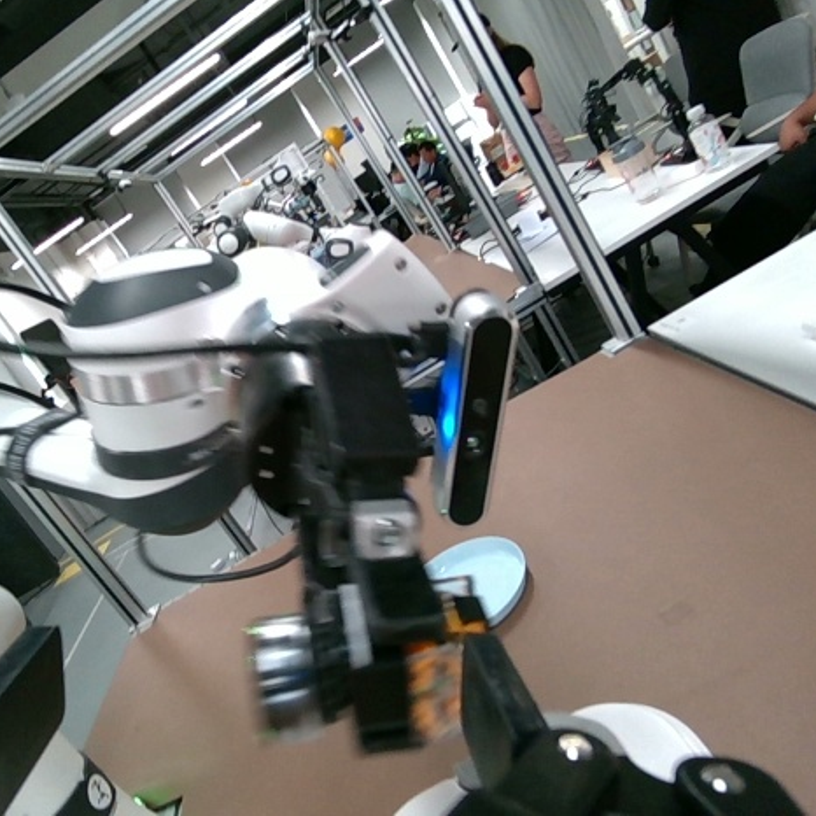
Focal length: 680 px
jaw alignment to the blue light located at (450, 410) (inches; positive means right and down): [+3.2, -1.3]
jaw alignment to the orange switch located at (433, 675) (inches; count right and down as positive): [+2.4, +2.5]
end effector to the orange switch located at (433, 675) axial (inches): 4.0
